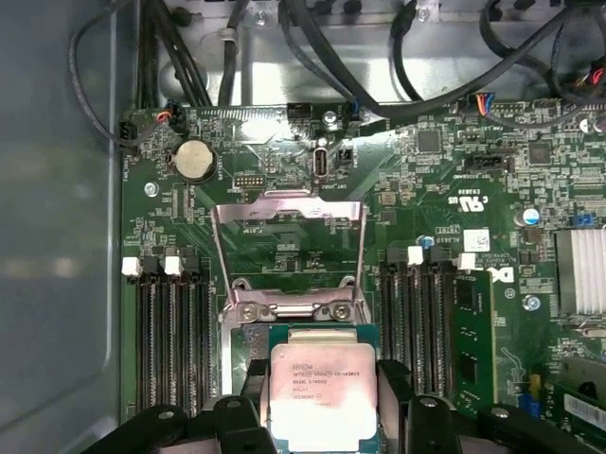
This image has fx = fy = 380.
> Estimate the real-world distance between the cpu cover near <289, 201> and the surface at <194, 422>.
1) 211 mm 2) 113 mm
2) 113 mm
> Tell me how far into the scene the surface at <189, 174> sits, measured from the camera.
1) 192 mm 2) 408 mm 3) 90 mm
1) 192 mm
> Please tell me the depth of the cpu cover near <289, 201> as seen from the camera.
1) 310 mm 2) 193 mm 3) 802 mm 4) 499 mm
2) 193 mm
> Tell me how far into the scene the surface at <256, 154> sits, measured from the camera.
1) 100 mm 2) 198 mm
2) 198 mm
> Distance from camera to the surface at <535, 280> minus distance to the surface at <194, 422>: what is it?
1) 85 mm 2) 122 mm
1) 85 mm
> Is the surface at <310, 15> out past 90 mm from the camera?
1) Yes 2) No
1) Yes
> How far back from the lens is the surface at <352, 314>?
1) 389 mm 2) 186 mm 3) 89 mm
2) 186 mm
